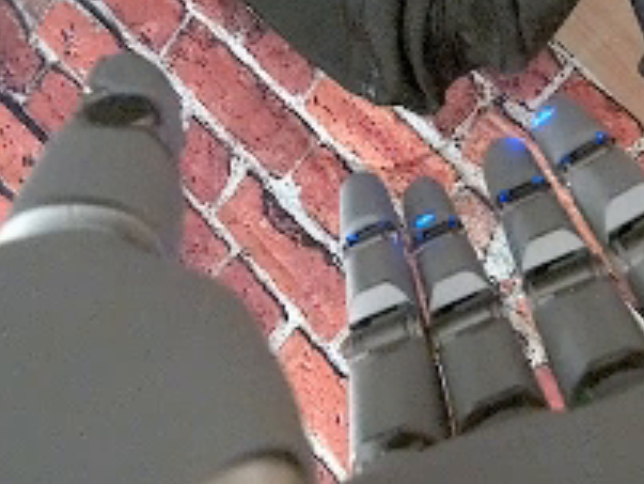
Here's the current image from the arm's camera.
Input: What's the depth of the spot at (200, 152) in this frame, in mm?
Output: 770 millimeters or so.
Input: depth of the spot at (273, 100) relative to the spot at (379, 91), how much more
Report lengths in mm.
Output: 389 millimeters, approximately.
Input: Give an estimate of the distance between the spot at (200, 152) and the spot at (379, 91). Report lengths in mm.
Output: I'd say 441 millimeters.
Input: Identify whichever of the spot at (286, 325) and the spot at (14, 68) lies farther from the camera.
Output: The spot at (14, 68) is further away.
